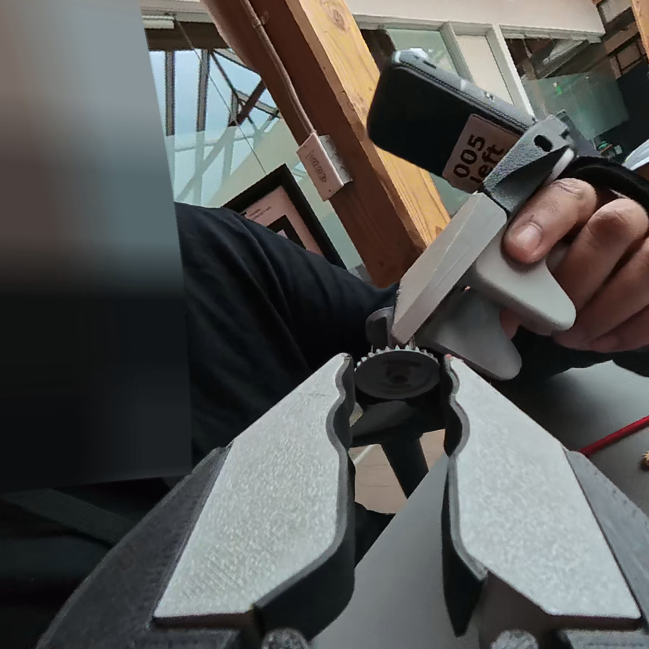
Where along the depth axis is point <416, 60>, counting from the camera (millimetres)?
241

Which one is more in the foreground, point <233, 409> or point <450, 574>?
point <450, 574>

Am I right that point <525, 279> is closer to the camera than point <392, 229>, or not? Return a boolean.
True

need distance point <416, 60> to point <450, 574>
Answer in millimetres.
242

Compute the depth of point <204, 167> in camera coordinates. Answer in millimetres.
3804

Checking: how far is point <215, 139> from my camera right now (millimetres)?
3887

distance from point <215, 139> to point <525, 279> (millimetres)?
4037

